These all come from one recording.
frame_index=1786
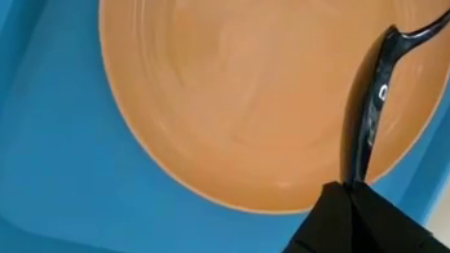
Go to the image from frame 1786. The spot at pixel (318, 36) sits 12 inches from the camera.
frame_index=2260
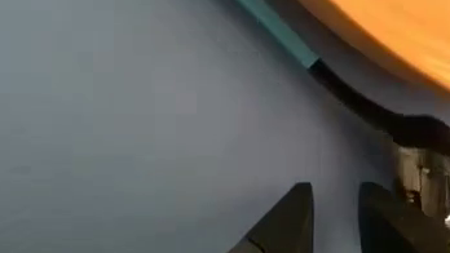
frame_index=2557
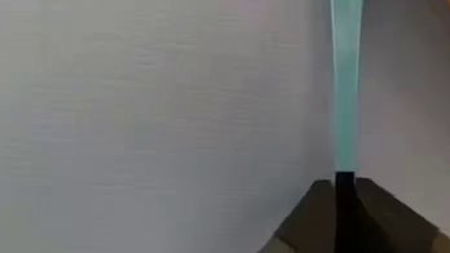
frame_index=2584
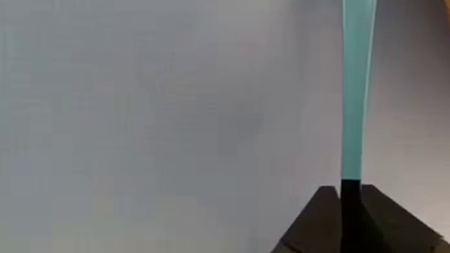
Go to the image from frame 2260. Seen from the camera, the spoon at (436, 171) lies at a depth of 4 inches.
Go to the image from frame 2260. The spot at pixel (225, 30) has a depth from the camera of 5 inches.
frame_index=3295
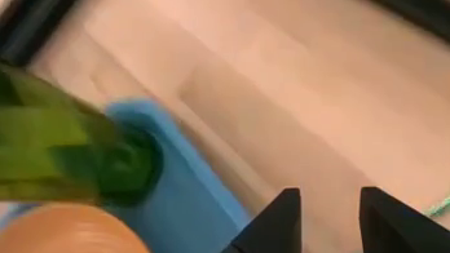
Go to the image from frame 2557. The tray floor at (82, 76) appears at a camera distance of 4 inches.
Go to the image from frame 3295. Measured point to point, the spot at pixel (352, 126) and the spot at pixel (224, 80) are 5 inches apart.
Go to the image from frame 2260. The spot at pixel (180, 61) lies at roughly 5 inches from the camera.
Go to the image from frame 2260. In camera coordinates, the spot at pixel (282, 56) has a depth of 5 inches.
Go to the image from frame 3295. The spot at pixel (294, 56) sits 13 inches from the camera.
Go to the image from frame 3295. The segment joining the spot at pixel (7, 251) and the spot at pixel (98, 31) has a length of 9 inches.
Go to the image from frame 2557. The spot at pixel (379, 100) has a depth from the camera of 4 inches.
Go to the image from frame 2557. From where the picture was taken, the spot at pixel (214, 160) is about 4 inches away.
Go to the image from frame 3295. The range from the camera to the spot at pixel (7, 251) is 15 inches.
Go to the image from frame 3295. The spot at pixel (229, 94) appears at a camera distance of 14 inches.
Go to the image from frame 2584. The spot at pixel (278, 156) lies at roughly 5 inches from the camera.
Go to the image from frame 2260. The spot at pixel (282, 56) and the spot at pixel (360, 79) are 1 inch apart.
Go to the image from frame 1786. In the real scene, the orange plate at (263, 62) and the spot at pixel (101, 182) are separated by 5 inches, point to point.
